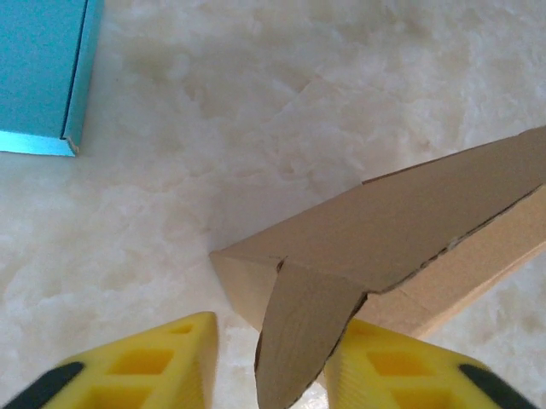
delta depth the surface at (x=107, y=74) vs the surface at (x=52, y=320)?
1.4in
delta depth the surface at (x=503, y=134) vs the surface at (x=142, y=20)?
3.9in
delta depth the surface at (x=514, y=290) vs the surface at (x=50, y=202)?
4.2in
